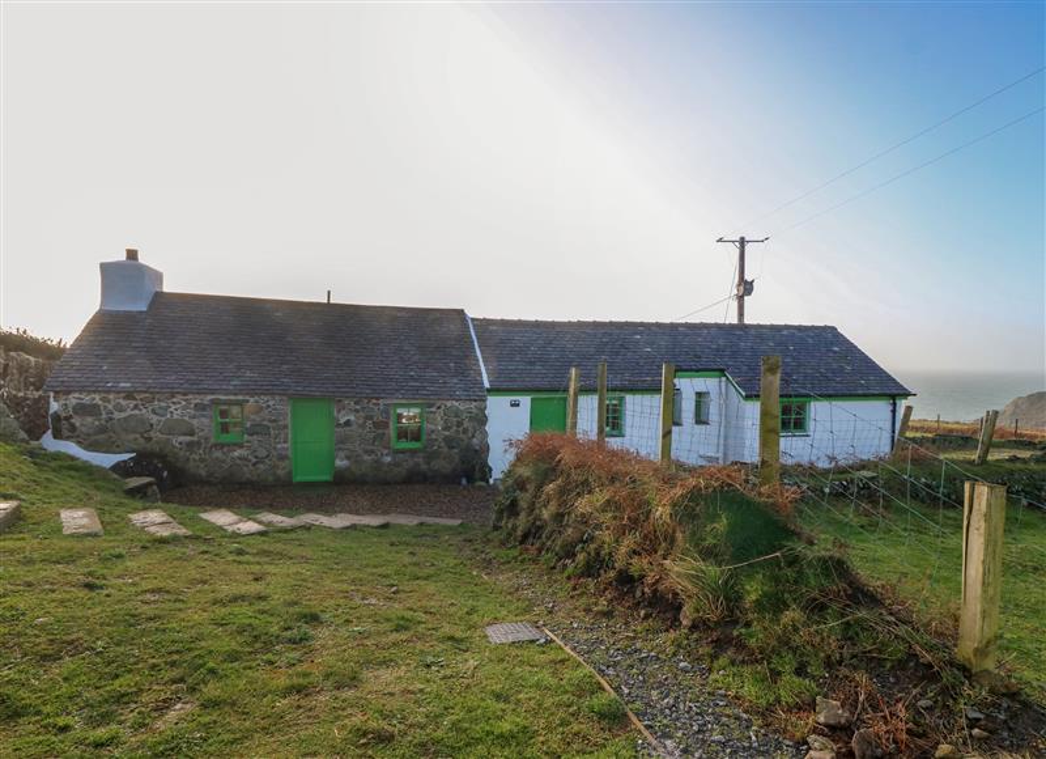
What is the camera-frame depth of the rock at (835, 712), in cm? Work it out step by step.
Opposite edges: (814, 716), (850, 716)
Real size parallel to the image plane ≈ 24.1 cm
Size in the image = 850 - 814 = 36 px
Focal length ≈ 560 px
Distance = focal length · real size / size in the image = 560 · 24.1 / 36 = 374.9 cm
